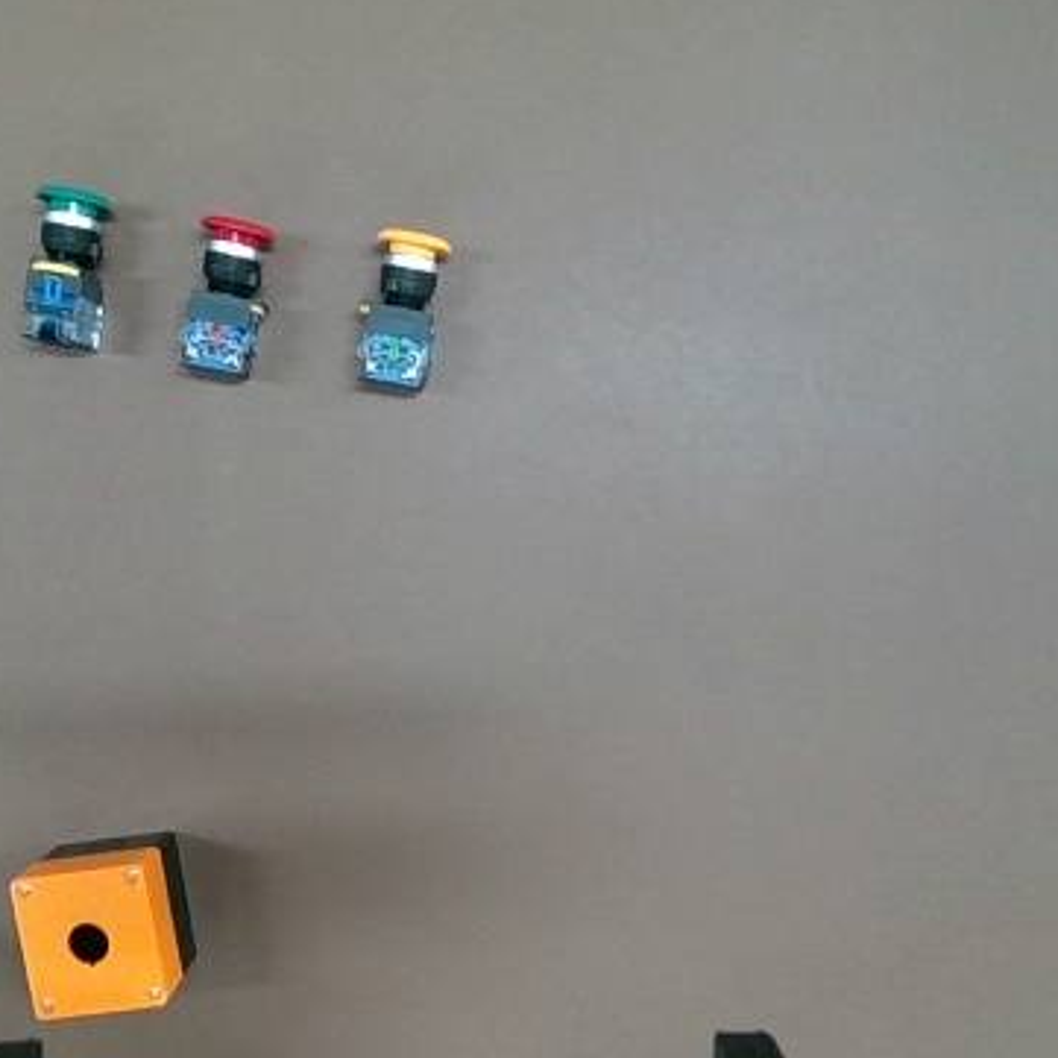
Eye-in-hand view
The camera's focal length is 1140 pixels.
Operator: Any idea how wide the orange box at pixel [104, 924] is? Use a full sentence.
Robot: The physical width of the orange box at pixel [104, 924] comes out to 3.4 inches.
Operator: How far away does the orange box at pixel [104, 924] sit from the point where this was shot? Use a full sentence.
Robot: From the lens, the orange box at pixel [104, 924] is about 23.3 inches away.
